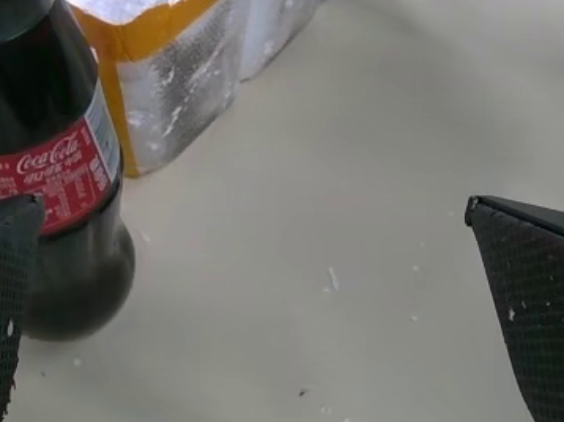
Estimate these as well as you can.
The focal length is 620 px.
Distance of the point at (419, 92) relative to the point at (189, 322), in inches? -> I'd say 6.4 inches.
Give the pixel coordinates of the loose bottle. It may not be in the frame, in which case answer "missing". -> (3, 103)
